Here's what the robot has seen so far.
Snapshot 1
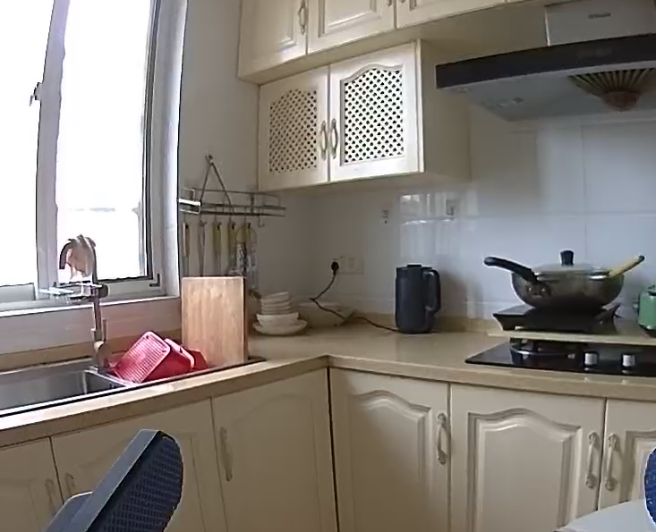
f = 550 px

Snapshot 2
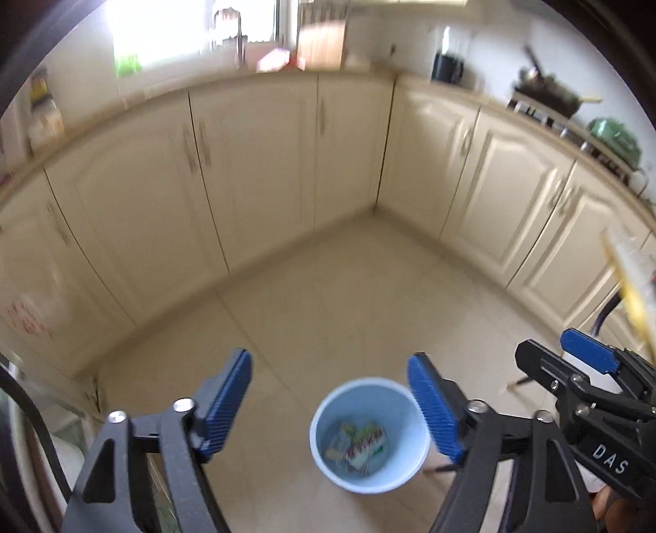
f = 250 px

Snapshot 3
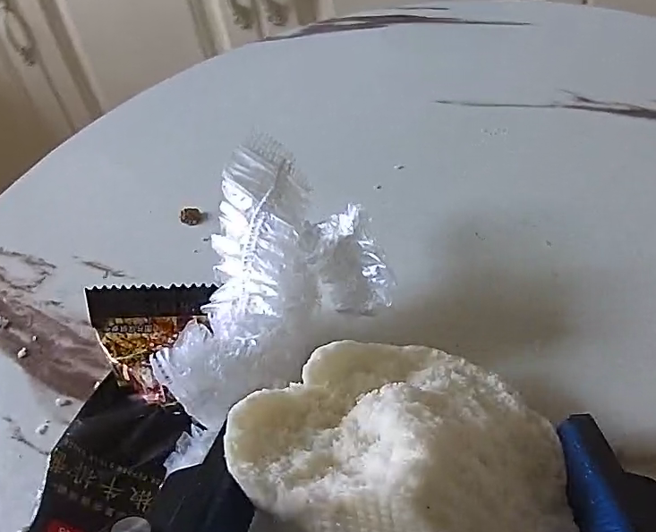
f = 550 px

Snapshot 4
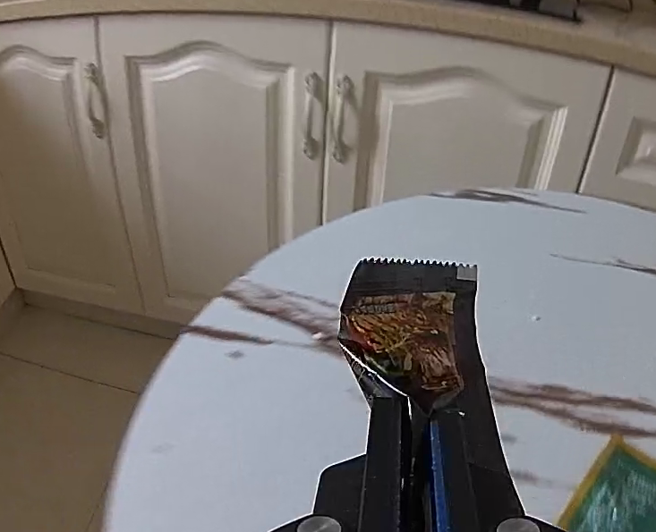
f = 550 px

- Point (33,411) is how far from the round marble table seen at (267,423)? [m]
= 1.11
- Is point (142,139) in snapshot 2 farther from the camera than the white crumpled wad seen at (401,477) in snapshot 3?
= yes
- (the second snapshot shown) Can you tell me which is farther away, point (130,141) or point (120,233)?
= point (120,233)
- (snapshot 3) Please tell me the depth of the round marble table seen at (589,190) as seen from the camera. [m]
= 0.16
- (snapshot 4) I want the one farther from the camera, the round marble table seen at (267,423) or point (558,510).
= round marble table seen at (267,423)
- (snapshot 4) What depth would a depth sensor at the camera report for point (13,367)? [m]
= 1.26
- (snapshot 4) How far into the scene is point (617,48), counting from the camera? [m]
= 0.71
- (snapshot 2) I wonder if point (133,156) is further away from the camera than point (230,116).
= no
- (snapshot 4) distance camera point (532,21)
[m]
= 0.73
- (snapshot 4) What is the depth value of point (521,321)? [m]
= 0.34
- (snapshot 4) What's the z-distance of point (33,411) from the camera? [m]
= 1.15
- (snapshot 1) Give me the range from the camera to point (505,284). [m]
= 2.04
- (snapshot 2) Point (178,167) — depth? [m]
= 0.55
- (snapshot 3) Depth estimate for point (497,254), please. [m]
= 0.15
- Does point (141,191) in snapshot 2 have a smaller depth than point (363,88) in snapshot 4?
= yes
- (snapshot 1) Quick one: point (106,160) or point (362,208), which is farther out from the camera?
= point (362,208)
